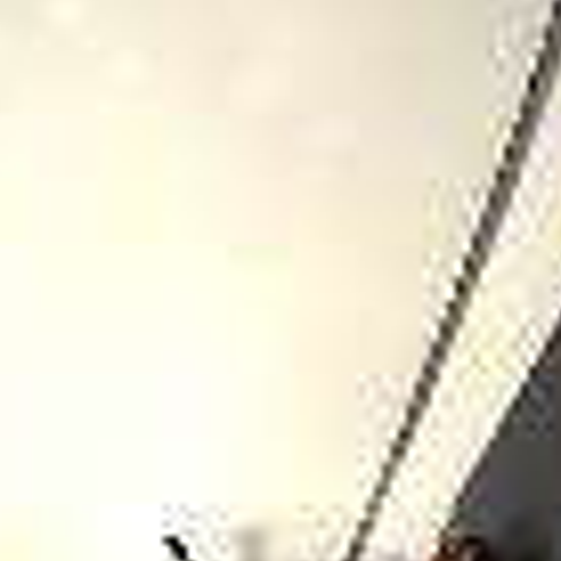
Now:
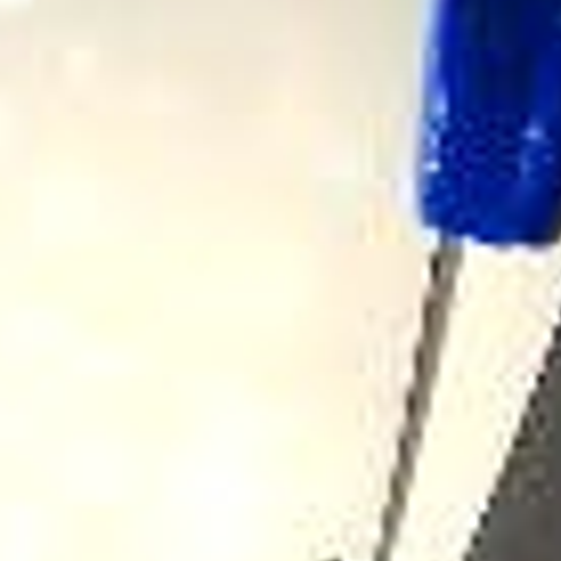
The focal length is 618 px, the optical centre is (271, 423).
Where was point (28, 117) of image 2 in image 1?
[135, 55]
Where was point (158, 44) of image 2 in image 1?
[278, 10]
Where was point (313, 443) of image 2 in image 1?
[337, 382]
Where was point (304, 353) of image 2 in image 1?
[348, 298]
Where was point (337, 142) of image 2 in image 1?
[417, 118]
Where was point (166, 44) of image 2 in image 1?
[285, 11]
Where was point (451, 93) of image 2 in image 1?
out of view
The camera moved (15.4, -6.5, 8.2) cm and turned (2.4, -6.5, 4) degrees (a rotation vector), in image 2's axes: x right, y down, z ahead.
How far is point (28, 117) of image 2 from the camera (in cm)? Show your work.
Match in image 1: (135, 55)
Lens distortion: too large to triangulate
Depth by eye: about 61.6 cm
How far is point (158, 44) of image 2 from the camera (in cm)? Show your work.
Match in image 1: (278, 10)
Lens distortion: too large to triangulate
Depth by eye: about 53.3 cm
